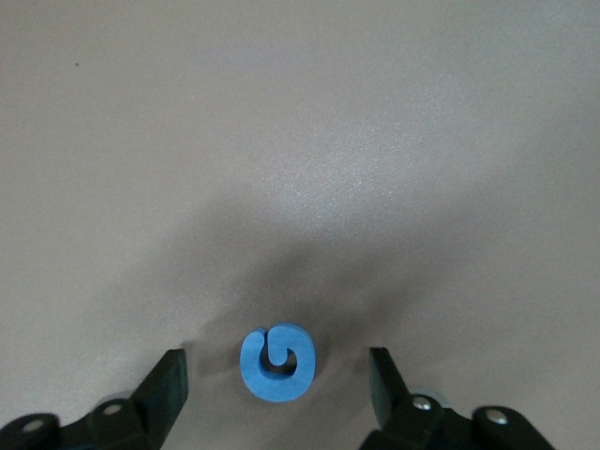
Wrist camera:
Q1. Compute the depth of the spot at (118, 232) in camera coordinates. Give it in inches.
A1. Around 6.2 in

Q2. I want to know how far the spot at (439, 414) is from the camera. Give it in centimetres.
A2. Around 10.3 cm

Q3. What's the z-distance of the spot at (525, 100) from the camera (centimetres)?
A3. Around 15.3 cm

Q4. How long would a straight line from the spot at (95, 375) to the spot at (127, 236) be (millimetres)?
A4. Around 62 mm

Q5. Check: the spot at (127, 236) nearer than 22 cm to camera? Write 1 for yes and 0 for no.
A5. 1

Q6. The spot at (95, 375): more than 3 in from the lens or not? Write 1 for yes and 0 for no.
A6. 1

